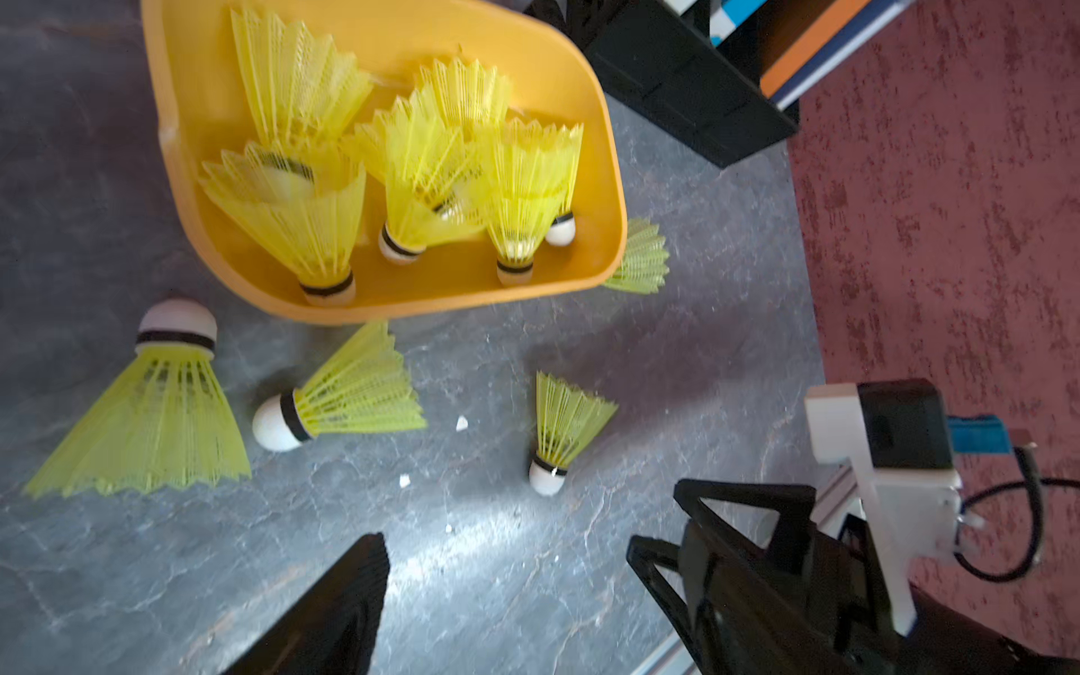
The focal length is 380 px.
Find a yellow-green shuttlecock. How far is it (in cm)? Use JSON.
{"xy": [575, 413], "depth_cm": 26.1}
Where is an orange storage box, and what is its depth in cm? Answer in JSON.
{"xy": [399, 34], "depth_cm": 22.0}
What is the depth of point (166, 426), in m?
0.15
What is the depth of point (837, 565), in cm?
18.0
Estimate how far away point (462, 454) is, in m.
0.26
